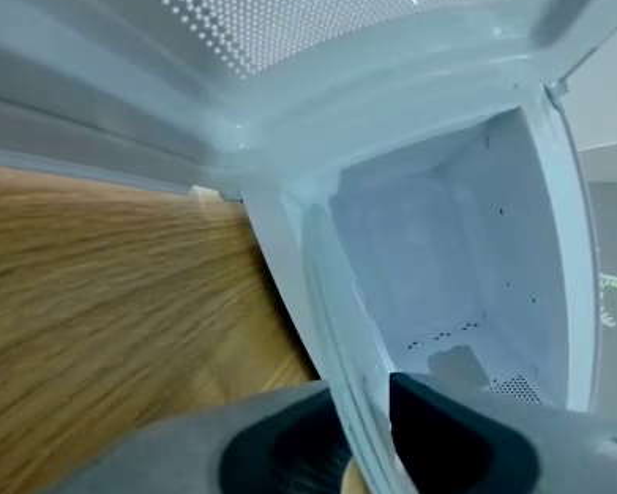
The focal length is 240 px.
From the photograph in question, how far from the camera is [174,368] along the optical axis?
101 mm

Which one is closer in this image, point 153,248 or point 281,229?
point 153,248

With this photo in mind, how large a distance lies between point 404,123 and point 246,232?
14.2 centimetres

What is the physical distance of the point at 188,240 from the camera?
0.463 ft

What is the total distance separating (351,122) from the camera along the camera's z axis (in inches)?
4.65

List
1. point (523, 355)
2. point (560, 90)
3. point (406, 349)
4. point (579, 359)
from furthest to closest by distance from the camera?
point (406, 349) → point (523, 355) → point (579, 359) → point (560, 90)

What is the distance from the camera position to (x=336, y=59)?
7.7cm

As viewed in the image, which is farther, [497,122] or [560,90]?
[497,122]

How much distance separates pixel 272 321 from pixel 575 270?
0.24m

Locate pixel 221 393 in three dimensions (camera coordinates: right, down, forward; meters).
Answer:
(-0.050, 0.076, 0.116)

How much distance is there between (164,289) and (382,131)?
146 millimetres

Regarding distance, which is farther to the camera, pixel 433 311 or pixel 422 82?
pixel 433 311

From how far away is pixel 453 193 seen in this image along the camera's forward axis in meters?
0.32

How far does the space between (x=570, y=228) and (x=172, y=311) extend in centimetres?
25.0

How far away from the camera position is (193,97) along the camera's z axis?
7.7cm

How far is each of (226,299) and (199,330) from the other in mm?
31

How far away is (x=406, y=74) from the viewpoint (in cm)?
8.7

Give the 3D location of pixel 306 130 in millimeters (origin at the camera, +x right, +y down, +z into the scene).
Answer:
(-3, -60, 118)

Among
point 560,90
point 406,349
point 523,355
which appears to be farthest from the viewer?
point 406,349

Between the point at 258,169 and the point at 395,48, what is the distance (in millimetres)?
96

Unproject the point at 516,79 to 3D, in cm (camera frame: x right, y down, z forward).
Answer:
(10.7, -9.9, 8.4)

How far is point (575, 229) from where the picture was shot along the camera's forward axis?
10.0cm

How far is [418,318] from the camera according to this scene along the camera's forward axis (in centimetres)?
38.4
